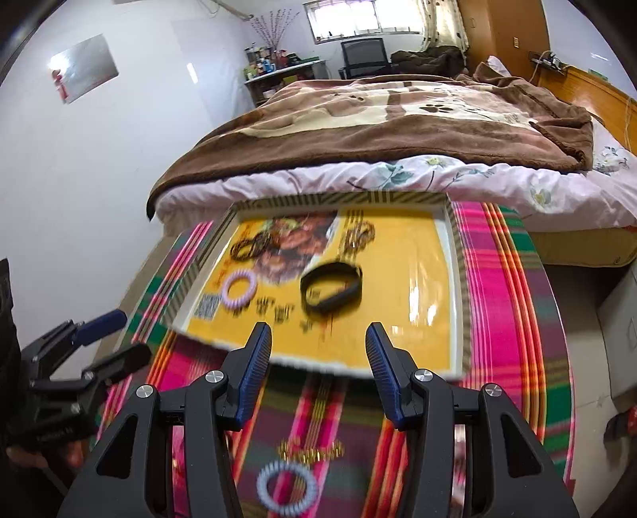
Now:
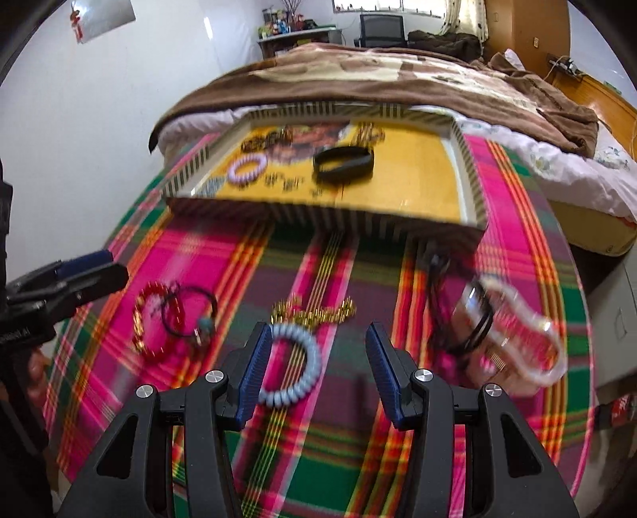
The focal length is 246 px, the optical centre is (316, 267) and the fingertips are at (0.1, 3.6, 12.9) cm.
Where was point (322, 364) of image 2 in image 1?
[319, 489]
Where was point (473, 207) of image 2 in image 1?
[462, 337]
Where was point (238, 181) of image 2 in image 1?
[232, 306]
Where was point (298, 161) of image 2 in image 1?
[287, 278]
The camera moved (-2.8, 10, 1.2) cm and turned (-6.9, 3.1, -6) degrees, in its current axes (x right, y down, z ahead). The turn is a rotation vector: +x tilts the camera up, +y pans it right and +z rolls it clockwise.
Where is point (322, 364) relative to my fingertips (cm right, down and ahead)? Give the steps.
Same point in image 1: (319, 489)
Lens distortion: too large to triangulate
Estimated depth: about 14.6 cm
Right of the camera: about 0.4 cm
Down from the camera: about 6.1 cm
From the fingertips = (right, down, depth) - fingertips = (0.4, 6.1, 14.6) - (0.1, 3.6, 12.9) = (0.3, 2.5, 1.7) cm
Would the fingertips close on that exact spot? no
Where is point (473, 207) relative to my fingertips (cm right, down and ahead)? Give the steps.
Same point in image 1: (462, 337)
Lens distortion: too large to triangulate
Estimated depth: about 18.0 cm
Right of the camera: about 13.8 cm
Down from the camera: about -5.2 cm
From the fingertips = (right, down, depth) - fingertips = (13.8, -5.2, 18.0) - (0.1, 3.6, 12.9) = (13.7, -8.8, 5.1) cm
Would the fingertips close on that exact spot? no
